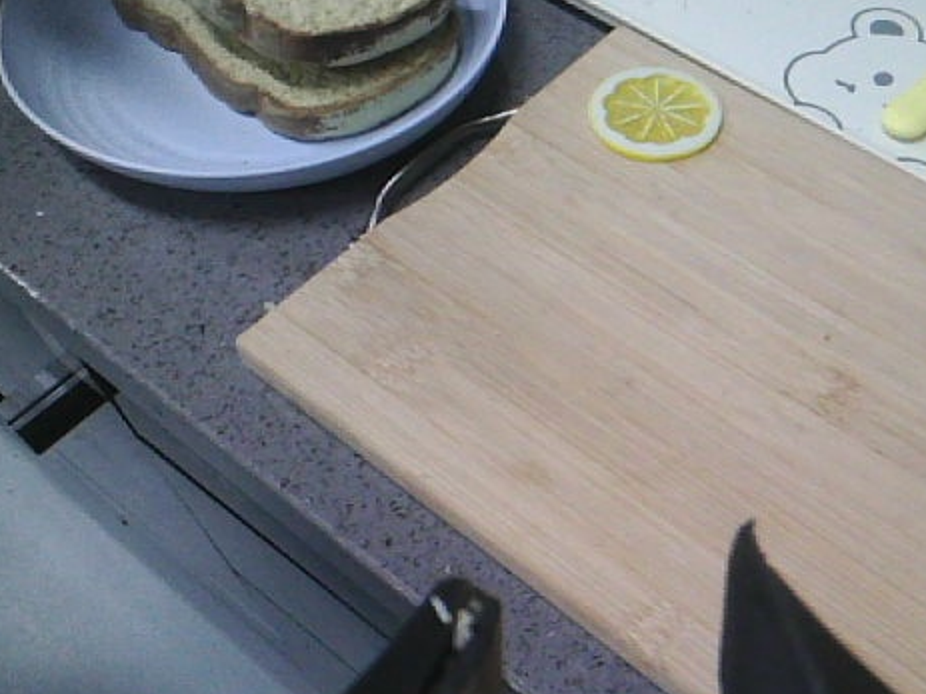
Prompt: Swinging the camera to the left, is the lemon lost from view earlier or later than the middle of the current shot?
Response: earlier

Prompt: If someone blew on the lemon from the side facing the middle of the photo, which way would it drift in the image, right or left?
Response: right

